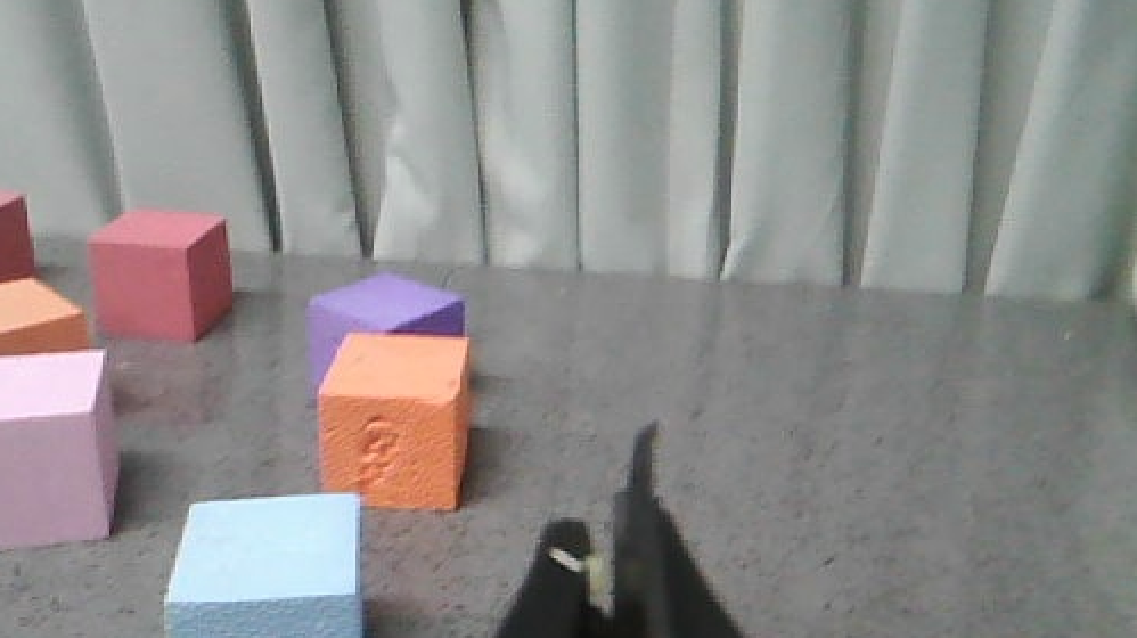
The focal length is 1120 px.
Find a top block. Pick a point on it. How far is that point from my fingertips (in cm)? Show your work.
Where the fingertips would meet: pixel (618, 602), depth: about 11.7 cm
Top block: pixel (158, 263), depth: about 64.6 cm
Ahead = object depth - fingertip depth = 64.6 - 11.7 = 52.9 cm
Right of the fingertips: about -25.0 cm
Down from the fingertips: about -5.0 cm
Total distance = sqrt(ahead^2 + right^2 + down^2) = sqrt(52.9^2 + (-25.0)^2 + (-5.0)^2) = 58.7 cm
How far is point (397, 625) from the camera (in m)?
0.44
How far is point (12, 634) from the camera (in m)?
0.42
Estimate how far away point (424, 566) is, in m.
0.47
